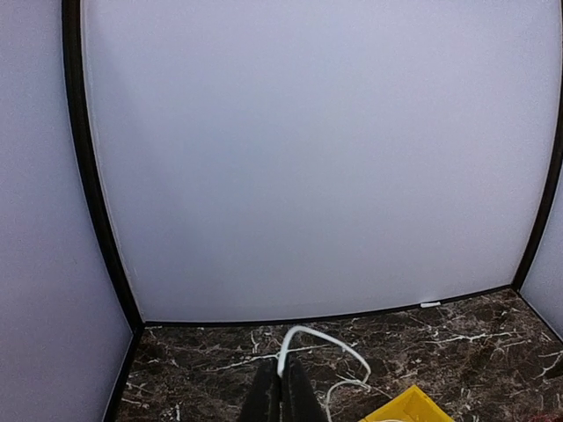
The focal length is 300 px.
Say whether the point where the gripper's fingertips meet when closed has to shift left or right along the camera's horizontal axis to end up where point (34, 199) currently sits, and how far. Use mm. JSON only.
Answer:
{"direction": "left", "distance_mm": 399}

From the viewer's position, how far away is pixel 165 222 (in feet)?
2.053

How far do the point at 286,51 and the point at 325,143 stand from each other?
19.5cm

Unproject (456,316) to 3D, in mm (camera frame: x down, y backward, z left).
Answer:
(283, -685, -497)

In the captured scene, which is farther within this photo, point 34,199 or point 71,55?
point 71,55

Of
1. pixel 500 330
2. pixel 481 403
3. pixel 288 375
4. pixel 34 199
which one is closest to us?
pixel 288 375

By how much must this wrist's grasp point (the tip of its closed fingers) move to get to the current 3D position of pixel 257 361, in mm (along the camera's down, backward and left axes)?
(277, -521, 40)

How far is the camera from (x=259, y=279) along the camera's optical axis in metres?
0.696

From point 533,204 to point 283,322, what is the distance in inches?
31.90

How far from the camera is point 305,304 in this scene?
73.7cm

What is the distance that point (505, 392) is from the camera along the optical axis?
0.438 metres

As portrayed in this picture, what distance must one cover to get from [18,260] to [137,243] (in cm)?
31.3

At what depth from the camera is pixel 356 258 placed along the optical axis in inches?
27.15

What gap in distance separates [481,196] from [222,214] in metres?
0.641

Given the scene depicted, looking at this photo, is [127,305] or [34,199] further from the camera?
[127,305]

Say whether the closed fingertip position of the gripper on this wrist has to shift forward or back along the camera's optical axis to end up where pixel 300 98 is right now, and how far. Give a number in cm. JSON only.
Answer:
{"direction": "forward", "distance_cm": 44.6}

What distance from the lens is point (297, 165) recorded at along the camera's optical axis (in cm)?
59.3

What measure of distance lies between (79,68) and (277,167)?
0.455 meters

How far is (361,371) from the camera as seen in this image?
56.9 cm

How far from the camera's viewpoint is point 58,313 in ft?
1.382

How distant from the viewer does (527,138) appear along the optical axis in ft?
1.923

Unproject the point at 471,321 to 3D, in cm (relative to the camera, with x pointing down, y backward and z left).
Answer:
(29.3, -65.5, -52.8)

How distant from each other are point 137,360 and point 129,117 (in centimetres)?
53.9

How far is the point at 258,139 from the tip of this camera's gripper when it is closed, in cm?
51.3

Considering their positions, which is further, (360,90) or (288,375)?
(360,90)

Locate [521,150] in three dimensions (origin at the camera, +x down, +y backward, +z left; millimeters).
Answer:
(-162, -600, -652)

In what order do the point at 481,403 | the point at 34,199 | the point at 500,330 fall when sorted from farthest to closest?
the point at 500,330 → the point at 481,403 → the point at 34,199
